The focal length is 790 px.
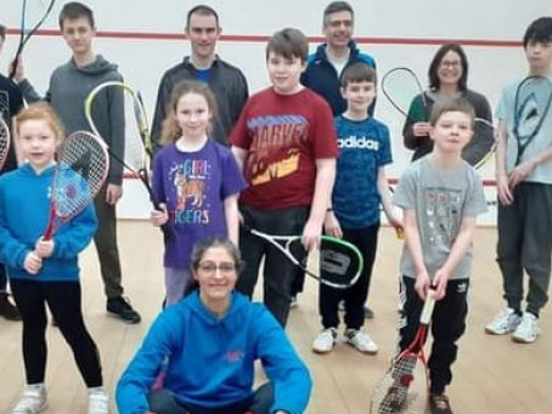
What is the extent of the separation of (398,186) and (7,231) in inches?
45.0

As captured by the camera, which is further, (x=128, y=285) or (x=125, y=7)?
(x=125, y=7)

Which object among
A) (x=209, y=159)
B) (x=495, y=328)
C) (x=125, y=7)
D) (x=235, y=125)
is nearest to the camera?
(x=209, y=159)

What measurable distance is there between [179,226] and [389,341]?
4.11ft

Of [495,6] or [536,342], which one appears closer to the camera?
[536,342]

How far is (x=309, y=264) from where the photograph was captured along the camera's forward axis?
172 inches

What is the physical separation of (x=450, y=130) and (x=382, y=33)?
3.32m

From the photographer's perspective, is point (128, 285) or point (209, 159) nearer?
point (209, 159)

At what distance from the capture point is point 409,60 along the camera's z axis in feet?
18.0

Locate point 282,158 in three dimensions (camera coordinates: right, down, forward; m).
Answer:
(0.02, -0.15, 2.47)

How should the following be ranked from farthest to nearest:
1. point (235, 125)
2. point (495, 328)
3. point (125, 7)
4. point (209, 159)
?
point (125, 7), point (495, 328), point (235, 125), point (209, 159)

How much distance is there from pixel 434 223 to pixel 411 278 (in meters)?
0.18

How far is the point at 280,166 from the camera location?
8.13 ft

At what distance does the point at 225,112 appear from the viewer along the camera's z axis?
2877 millimetres

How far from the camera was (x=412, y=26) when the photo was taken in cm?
546

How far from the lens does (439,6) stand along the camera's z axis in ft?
17.8

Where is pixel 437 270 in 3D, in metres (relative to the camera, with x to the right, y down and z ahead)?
(0.47, 0.18, 2.35)

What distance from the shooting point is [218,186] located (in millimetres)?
2258

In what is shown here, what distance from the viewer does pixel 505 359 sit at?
299 centimetres

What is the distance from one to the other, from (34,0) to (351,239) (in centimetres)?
345

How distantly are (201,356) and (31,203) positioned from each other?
0.67m

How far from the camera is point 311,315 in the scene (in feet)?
11.4

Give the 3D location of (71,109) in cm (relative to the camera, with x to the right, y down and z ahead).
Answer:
(-79, -38, 302)
